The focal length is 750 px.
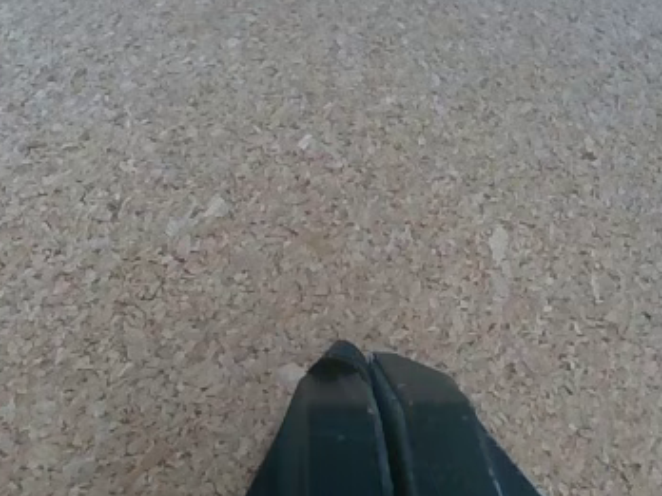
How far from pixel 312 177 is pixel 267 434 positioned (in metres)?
0.05

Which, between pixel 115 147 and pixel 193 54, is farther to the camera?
pixel 193 54

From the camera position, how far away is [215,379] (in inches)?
4.11

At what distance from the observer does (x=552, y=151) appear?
151mm

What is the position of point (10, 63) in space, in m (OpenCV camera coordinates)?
(-0.064, -0.037, 0.149)

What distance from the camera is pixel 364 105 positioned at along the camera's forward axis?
0.15 meters

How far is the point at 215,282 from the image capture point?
117 millimetres

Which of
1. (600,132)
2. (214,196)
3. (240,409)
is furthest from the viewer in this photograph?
(600,132)

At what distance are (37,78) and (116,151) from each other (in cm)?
2.7

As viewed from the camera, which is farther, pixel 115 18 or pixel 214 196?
pixel 115 18

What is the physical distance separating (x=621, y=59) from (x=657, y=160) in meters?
0.04

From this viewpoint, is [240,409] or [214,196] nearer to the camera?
[240,409]

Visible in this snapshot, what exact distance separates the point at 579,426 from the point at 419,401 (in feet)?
0.12

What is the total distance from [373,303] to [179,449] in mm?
38

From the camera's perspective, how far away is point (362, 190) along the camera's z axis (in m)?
0.14

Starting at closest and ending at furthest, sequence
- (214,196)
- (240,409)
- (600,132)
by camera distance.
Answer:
(240,409) < (214,196) < (600,132)

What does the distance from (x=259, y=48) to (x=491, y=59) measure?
0.05 metres

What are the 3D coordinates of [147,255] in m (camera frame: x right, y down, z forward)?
(-0.029, 0.001, 0.119)

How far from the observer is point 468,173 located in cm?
14.3

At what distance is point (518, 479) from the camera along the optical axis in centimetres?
7.3

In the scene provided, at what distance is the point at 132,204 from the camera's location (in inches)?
4.96

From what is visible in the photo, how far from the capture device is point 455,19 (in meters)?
0.18

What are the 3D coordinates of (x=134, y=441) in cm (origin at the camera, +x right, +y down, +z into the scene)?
(-2.6, 2.6, 9.6)
